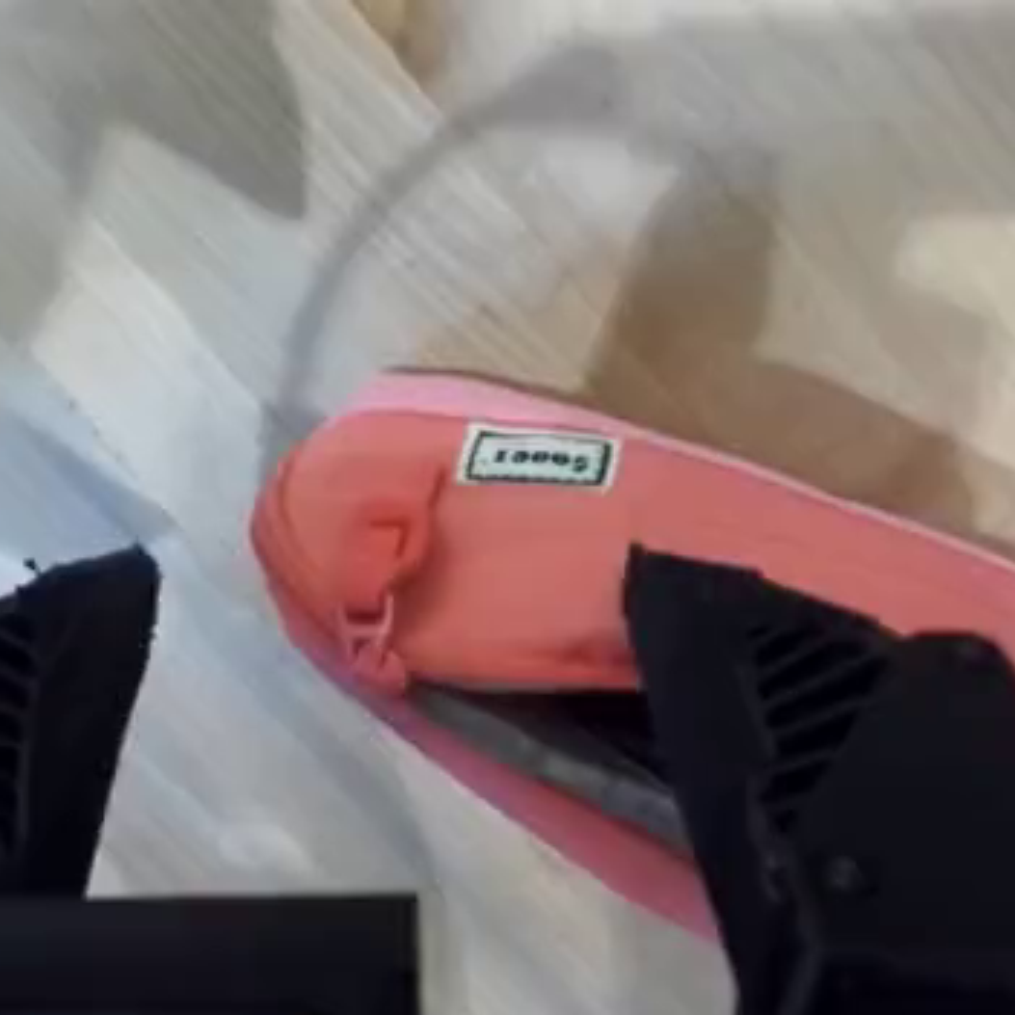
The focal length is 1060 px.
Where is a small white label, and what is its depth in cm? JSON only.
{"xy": [507, 458], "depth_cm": 24.8}
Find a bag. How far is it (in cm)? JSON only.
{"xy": [458, 510], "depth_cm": 23.5}
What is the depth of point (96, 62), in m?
0.283
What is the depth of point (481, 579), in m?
0.217
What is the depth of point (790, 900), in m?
0.088
